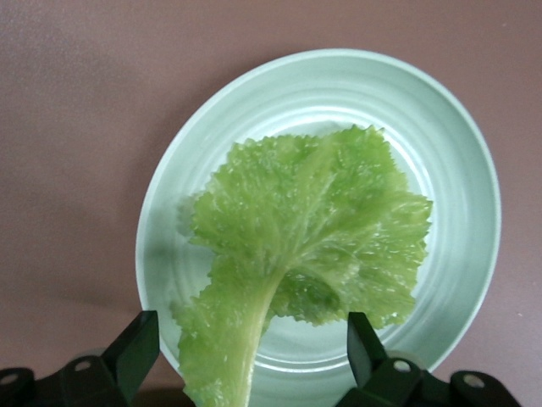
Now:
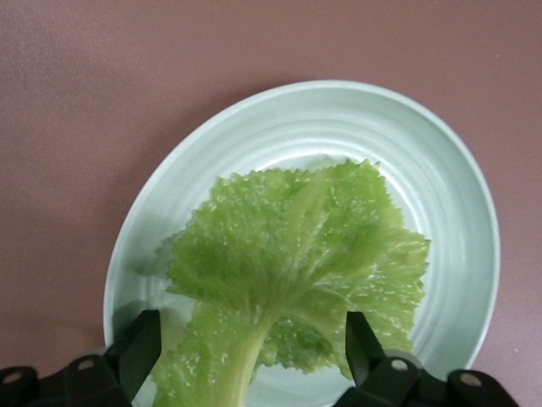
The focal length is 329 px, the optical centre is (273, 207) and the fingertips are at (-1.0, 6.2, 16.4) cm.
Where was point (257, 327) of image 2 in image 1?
[270, 278]
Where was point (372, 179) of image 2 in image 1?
[377, 144]
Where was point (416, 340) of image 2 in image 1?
[419, 299]
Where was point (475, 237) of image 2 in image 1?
[477, 200]
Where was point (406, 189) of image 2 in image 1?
[410, 154]
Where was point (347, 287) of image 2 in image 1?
[353, 244]
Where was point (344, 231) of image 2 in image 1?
[351, 194]
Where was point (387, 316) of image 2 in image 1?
[391, 274]
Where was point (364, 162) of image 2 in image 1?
[369, 128]
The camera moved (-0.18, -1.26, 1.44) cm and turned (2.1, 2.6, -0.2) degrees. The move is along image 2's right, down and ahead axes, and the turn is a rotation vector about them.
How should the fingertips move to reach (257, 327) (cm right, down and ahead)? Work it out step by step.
Same point in image 1: (270, 278)
Lens distortion: small
Corrected for the turn = (270, 278) rotated by (-2.1, -2.6, 0.2) degrees = (255, 291)
Disparity in y = 291 − 327 = -36 px
Pixels from centre = 291 − 207 = 84 px
Depth = (focal length × move down − pixels from centre × move ahead) / disparity = (329 × (-1.26) − 84 × 1.44) / (-36) = (-414.54 − 120.96) / (-36) = -535.5 / (-36) = 14.9 cm
Right of the camera = (x − centre x) × depth / focal length = (257 − 273) × 14.9 / 329 = -0.7 cm
Down from the camera = (y − centre y) × depth / focal length = (327 − 207) × 14.9 / 329 = 5.4 cm
Offset = (right, down, depth) − fingertips = (-0.7, 5.4, 14.9) − (-1.0, 6.2, 16.4) = (0.3, -0.8, -1.5) cm
Between the fingers? yes
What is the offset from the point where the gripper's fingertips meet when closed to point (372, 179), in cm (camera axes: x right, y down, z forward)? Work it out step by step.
Same point in image 1: (377, 144)
Lens distortion: small
Corrected for the turn = (377, 144) rotated by (-2.1, -2.6, 0.2) degrees = (360, 157)
Disparity in y = 157 − 179 = -22 px
Pixels from centre = 157 − 207 = -50 px
Depth = (focal length × move down − pixels from centre × move ahead) / disparity = (329 × (-1.26) − (-50) × 1.44) / (-22) = (-414.54 − (-72)) / (-22) = -342.54 / (-22) = 15.6 cm
Right of the camera = (x − centre x) × depth / focal length = (372 − 273) × 15.6 / 329 = 4.7 cm
Down from the camera = (y − centre y) × depth / focal length = (179 − 207) × 15.6 / 329 = -1.3 cm
Offset = (right, down, depth) − fingertips = (4.7, -1.3, 15.6) − (-1.0, 6.2, 16.4) = (5.7, -7.5, -0.8) cm
Between the fingers? no
